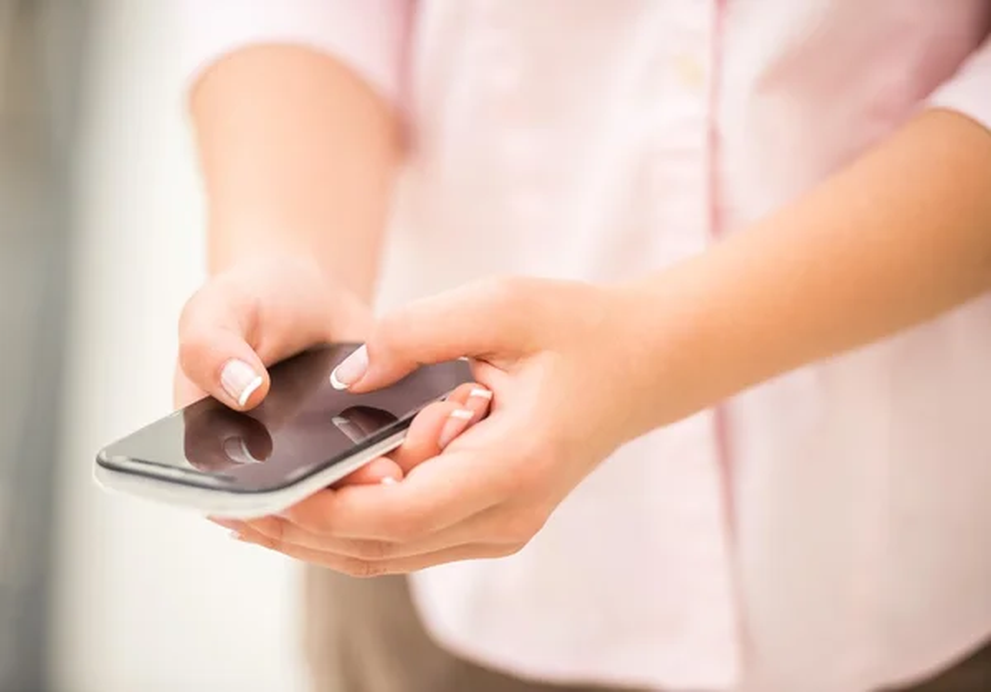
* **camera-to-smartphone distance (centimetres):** 48
